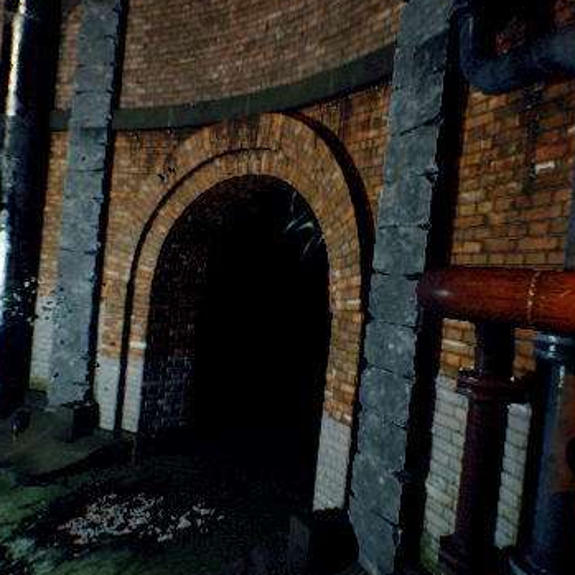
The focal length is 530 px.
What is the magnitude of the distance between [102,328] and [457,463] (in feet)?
18.8

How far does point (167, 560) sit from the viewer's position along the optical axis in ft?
17.5

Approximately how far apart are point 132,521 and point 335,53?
223 inches

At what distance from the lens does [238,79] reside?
22.1 feet

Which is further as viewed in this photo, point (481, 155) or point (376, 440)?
point (376, 440)

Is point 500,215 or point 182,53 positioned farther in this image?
point 182,53

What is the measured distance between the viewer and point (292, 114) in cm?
605

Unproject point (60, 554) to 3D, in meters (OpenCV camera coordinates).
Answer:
(-2.26, 2.67, 5.28)

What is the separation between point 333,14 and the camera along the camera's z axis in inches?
222

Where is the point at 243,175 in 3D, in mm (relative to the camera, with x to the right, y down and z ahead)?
(-550, -1402, 6646)

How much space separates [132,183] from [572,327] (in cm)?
693

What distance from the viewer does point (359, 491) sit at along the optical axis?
14.5 feet

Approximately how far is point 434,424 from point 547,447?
1572mm

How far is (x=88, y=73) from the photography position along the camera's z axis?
25.5ft

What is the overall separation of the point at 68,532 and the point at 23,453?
67.9 inches

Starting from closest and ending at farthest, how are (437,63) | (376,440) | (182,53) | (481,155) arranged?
(481,155)
(437,63)
(376,440)
(182,53)

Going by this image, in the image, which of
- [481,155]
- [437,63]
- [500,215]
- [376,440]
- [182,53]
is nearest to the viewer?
[500,215]

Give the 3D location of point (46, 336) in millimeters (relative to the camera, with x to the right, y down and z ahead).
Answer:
(-3669, 759, 8143)

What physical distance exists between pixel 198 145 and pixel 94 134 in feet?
6.07

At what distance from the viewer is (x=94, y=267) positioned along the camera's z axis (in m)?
7.67

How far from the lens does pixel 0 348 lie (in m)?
7.67

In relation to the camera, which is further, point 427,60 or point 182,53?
point 182,53

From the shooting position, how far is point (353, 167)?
5.19 meters
